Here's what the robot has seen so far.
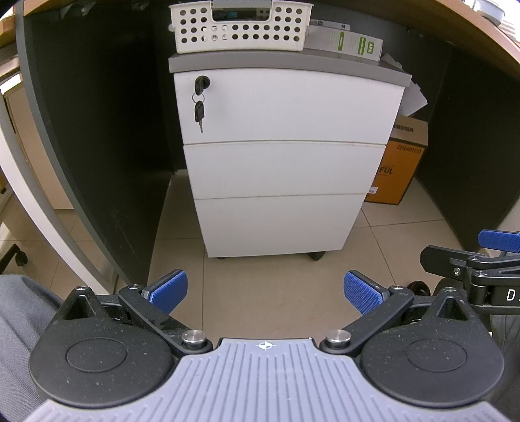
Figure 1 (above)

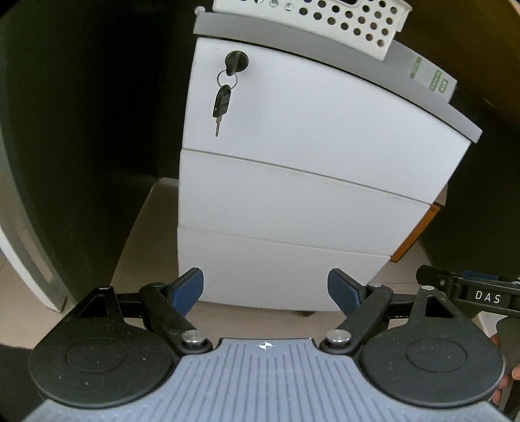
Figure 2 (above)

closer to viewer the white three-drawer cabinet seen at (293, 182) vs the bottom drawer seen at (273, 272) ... the white three-drawer cabinet
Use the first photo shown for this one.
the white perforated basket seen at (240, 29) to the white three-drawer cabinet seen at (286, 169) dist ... 27.4 centimetres
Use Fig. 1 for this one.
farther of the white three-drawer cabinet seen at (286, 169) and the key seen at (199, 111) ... the white three-drawer cabinet
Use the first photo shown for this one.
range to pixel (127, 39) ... 42.4 centimetres
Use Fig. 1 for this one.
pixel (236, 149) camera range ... 42.7 centimetres
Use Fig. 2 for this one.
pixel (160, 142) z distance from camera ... 76.4 centimetres
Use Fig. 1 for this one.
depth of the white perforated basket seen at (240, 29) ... 27.6 centimetres
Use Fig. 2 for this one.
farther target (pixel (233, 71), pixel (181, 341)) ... pixel (233, 71)
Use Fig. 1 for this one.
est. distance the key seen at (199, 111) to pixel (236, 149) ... 11.5 centimetres
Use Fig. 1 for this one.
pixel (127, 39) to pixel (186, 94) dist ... 35.3 centimetres
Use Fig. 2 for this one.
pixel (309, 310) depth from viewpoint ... 58.1 centimetres
